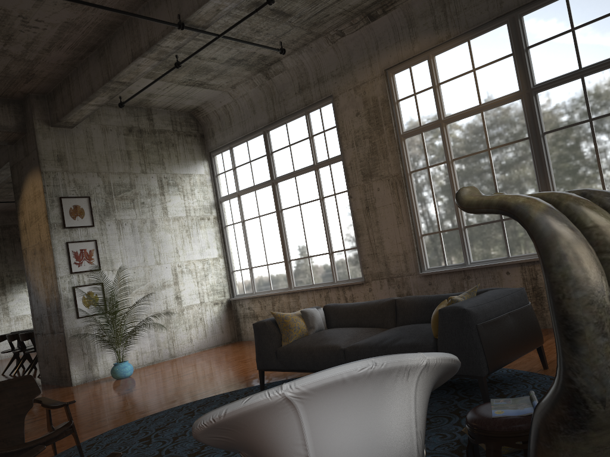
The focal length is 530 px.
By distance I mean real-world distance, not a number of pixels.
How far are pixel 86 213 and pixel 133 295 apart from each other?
1794mm

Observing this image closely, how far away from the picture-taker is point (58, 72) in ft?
28.9

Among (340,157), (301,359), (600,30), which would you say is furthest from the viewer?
(340,157)

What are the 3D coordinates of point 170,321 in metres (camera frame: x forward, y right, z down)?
(10.77, -2.75, 1.55)

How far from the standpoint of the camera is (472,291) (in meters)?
5.01

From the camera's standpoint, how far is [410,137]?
27.9 feet

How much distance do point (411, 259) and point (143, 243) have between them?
17.7 feet

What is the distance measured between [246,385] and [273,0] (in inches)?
188

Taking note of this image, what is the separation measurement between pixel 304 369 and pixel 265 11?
17.6 feet

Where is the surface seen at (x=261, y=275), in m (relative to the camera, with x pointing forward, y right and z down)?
(11.27, -0.93, 0.63)

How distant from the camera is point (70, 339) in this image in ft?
30.6

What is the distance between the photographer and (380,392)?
1.70m

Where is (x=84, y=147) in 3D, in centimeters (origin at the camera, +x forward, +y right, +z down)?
(1004, -420, -186)

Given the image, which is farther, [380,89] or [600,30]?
[380,89]

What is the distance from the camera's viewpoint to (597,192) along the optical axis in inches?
54.9

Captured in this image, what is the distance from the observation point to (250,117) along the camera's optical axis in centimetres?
1098

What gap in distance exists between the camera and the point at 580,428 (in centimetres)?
118

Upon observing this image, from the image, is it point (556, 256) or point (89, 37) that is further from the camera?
point (89, 37)

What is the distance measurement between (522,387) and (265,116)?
25.1ft

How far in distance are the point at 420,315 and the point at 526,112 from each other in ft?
11.5

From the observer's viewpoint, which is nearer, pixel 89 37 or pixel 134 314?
pixel 89 37

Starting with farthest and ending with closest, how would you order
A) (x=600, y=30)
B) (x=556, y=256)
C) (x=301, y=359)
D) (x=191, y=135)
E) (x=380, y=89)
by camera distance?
(x=191, y=135) → (x=380, y=89) → (x=600, y=30) → (x=301, y=359) → (x=556, y=256)

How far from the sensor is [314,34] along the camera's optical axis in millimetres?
8977
